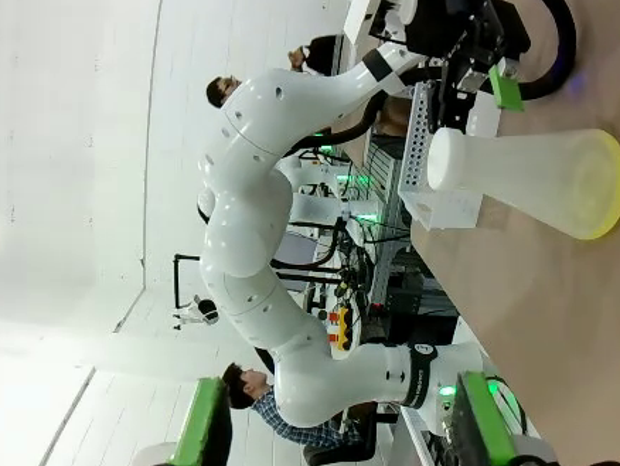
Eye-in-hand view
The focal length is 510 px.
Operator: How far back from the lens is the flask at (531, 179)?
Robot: 39.4 cm
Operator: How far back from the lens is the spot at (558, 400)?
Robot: 45.4 cm
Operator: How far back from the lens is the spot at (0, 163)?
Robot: 390.1 cm
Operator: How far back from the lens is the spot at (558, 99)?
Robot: 51.7 cm
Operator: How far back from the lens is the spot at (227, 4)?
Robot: 390.9 cm
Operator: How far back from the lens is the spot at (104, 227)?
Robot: 430.7 cm
